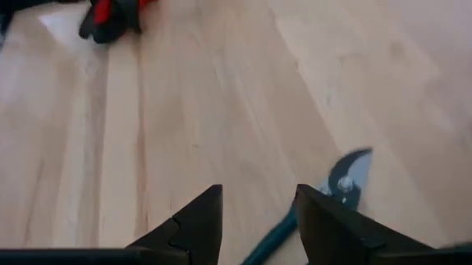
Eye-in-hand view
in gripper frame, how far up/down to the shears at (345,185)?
52 mm down
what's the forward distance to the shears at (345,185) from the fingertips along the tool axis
102 mm
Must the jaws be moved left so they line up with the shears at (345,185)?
No
